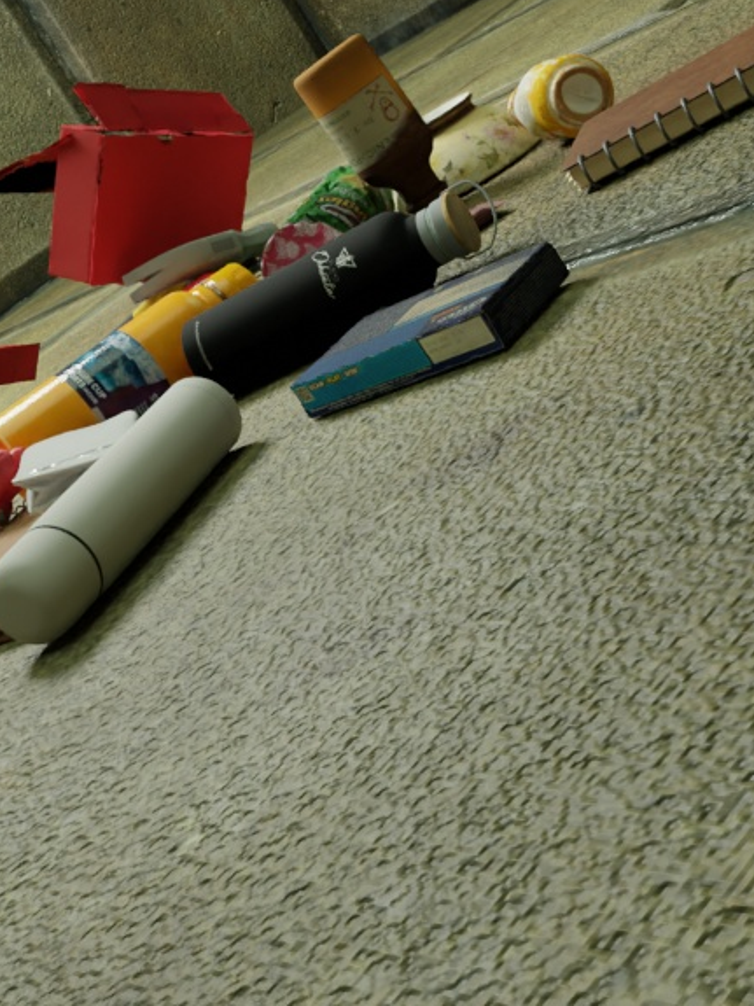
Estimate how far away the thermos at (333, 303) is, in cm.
106.7
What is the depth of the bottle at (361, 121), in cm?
128.9
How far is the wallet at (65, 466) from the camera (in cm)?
101.9
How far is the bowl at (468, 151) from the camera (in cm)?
136.6
